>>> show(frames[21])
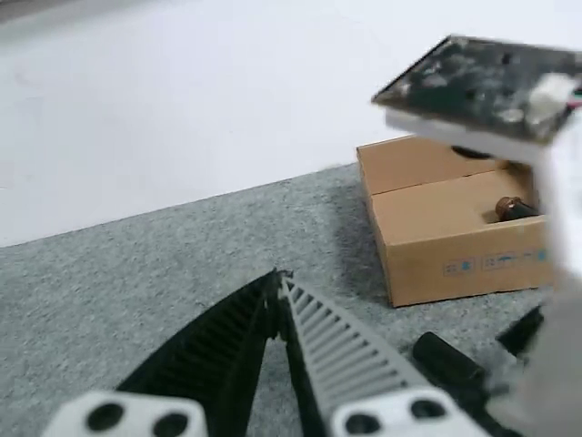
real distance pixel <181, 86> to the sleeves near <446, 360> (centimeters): 33.6
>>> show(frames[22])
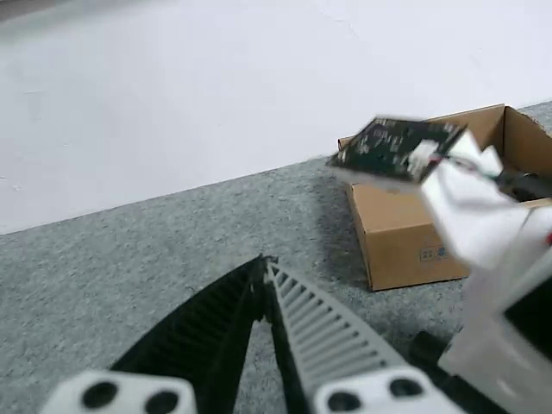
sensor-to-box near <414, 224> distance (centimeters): 23.4
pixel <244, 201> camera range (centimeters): 41.1
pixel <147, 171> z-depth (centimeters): 45.3
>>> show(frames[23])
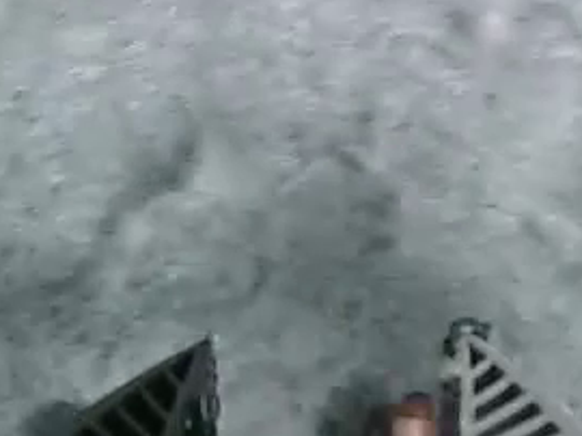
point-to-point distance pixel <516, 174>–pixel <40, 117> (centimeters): 10.2
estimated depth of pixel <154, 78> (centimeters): 19.9
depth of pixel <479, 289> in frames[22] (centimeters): 13.3
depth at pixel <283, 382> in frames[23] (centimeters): 18.5
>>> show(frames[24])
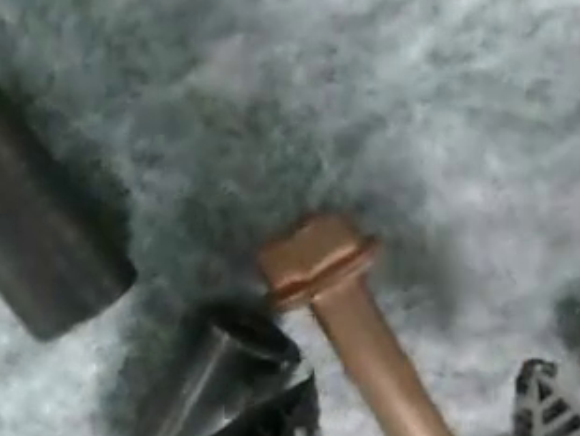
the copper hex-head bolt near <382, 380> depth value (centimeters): 12.7
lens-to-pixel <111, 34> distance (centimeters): 12.5
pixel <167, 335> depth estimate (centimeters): 13.3
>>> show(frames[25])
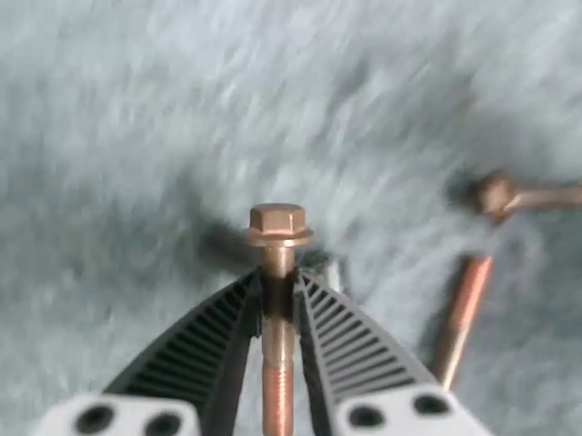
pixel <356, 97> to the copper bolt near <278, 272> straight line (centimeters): 8.0
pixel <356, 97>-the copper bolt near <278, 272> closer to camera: copper bolt near <278, 272>
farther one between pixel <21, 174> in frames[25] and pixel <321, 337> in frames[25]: pixel <21, 174> in frames[25]
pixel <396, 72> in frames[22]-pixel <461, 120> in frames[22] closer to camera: pixel <461, 120> in frames[22]
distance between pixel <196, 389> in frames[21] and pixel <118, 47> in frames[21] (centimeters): 38.4
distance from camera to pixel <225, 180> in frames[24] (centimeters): 12.9
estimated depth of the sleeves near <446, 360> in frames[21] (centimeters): 21.3
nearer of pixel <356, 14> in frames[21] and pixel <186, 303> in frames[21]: pixel <186, 303> in frames[21]
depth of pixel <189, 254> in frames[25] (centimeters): 16.5
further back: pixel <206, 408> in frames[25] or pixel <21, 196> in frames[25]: pixel <21, 196> in frames[25]
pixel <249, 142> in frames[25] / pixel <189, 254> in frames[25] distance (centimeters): 5.1
